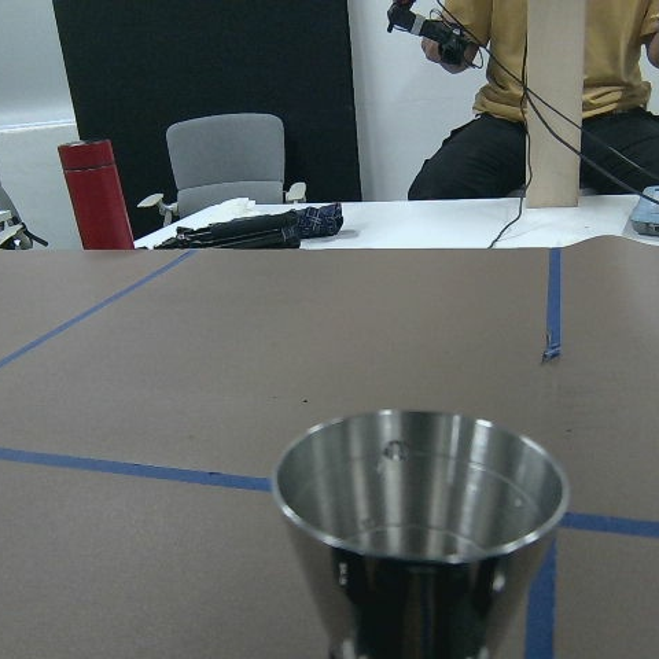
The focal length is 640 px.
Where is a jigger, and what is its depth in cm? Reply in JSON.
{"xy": [420, 527], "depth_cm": 22.7}
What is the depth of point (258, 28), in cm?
227.1
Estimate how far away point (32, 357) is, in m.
0.495
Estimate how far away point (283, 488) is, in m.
0.200
